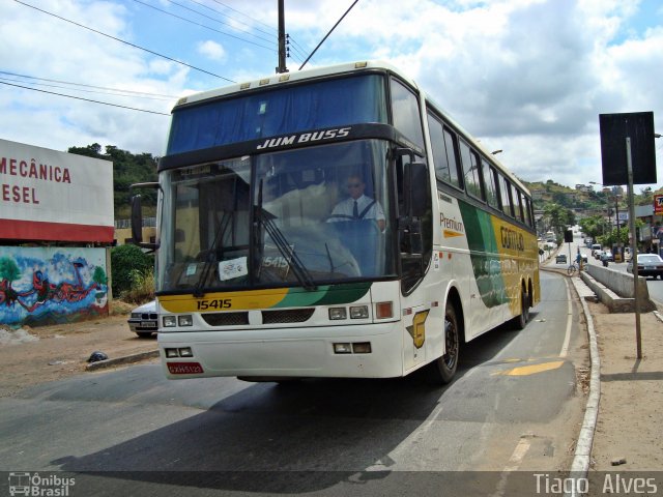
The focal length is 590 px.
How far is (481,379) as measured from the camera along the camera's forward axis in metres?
7.74

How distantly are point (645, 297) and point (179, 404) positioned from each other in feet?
41.0

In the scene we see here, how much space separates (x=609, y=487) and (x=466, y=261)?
14.2 feet

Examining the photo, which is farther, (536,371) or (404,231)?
(536,371)

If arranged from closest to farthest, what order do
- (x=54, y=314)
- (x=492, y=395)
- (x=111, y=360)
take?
1. (x=492, y=395)
2. (x=111, y=360)
3. (x=54, y=314)

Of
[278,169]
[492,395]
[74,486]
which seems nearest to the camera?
[74,486]

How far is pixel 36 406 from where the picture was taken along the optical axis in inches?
313

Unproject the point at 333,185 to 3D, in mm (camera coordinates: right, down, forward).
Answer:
(14, -576, 5391)

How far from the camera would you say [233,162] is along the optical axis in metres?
5.73

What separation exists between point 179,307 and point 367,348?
75.1 inches

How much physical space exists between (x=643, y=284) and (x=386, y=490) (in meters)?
13.2

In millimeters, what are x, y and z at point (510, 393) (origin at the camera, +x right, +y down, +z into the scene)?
(2102, 1712, 6898)

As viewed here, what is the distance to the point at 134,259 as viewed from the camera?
79.9 feet

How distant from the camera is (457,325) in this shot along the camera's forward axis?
7695 mm

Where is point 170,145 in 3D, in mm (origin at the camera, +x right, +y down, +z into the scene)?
(-1701, -1089, 6195)

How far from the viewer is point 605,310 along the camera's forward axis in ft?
54.2

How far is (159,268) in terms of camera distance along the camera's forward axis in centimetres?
589

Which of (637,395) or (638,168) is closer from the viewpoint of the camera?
(637,395)

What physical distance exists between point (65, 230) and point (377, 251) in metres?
17.2

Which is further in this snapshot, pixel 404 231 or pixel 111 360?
pixel 111 360

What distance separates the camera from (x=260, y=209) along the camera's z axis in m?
5.49

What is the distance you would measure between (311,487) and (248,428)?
1.83 metres

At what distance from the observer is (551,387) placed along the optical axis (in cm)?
712
